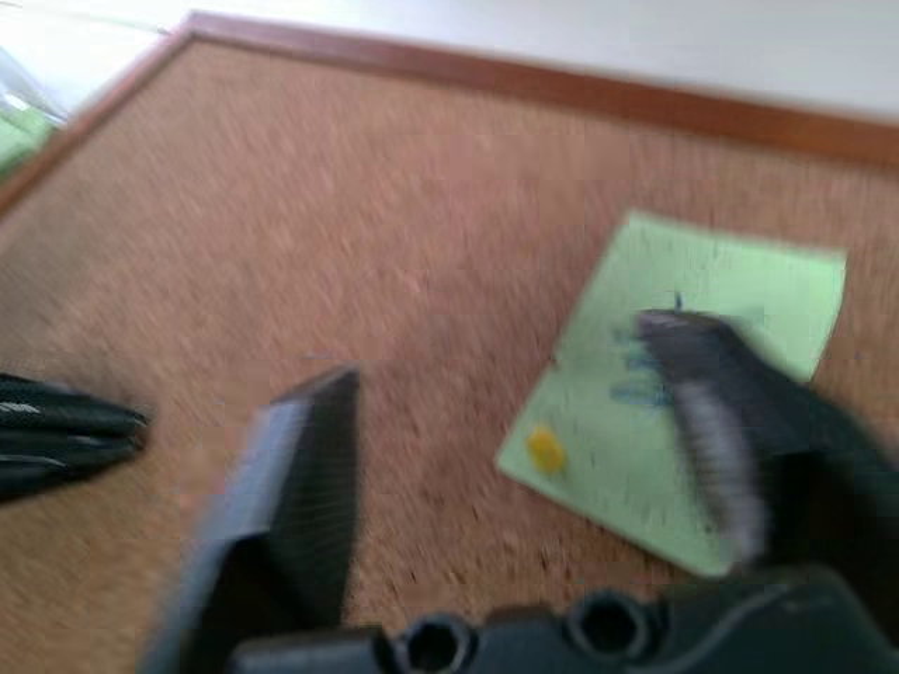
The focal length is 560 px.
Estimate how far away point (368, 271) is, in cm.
17.2
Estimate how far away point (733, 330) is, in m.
0.084
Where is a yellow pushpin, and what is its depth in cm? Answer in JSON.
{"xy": [544, 448], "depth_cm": 12.9}
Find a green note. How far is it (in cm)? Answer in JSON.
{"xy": [625, 478], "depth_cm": 12.4}
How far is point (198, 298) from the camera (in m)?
0.184
